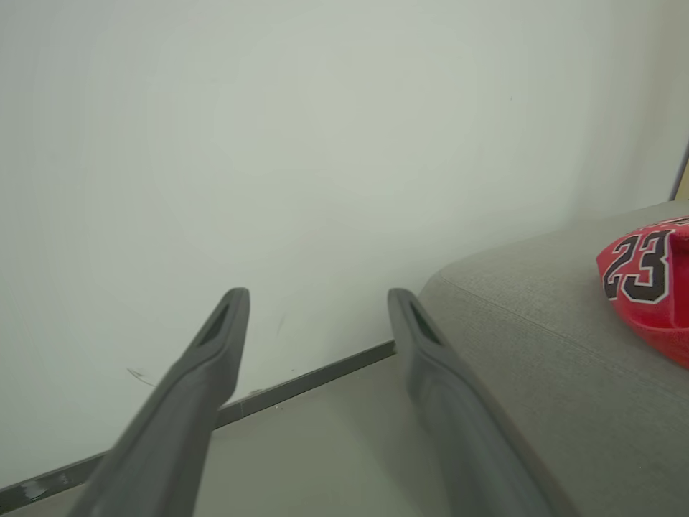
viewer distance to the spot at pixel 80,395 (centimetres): 54.4
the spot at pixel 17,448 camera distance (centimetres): 50.8
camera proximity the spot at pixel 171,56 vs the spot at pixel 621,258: spot at pixel 621,258
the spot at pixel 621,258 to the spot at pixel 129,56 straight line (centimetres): 66.8
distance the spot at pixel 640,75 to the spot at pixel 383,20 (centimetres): 97.5
